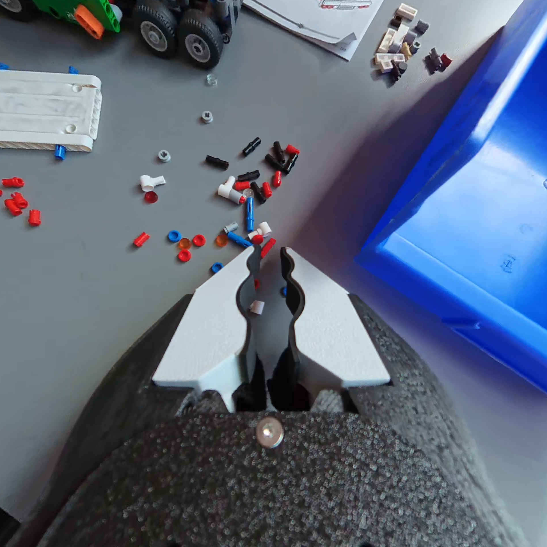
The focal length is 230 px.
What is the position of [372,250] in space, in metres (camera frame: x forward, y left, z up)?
(0.114, -0.049, 0.012)

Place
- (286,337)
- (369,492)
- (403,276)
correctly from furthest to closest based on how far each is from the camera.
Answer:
(286,337), (403,276), (369,492)

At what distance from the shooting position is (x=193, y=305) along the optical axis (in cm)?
8.9

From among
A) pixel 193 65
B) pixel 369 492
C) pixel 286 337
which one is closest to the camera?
pixel 369 492

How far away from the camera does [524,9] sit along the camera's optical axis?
0.507 feet

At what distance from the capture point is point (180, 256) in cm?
15.4

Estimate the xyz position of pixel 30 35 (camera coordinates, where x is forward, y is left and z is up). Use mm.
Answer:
(176, 187, 183)

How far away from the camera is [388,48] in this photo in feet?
0.628

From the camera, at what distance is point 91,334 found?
145mm

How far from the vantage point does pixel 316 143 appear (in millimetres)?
177

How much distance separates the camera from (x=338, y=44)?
191mm

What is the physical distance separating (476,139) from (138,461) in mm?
113

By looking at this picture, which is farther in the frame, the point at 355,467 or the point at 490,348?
the point at 490,348

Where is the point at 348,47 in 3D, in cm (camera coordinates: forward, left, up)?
(19.2, -6.3, 19.0)

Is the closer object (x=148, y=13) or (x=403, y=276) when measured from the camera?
(x=403, y=276)

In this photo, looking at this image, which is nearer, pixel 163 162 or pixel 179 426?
pixel 179 426

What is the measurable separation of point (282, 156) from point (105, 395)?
6.58 inches

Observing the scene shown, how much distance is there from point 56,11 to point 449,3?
0.321m

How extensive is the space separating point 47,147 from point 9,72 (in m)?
0.062

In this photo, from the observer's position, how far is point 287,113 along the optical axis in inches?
7.07

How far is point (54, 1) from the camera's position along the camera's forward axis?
157 mm

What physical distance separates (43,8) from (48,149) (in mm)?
101

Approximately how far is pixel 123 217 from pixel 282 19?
0.682 ft
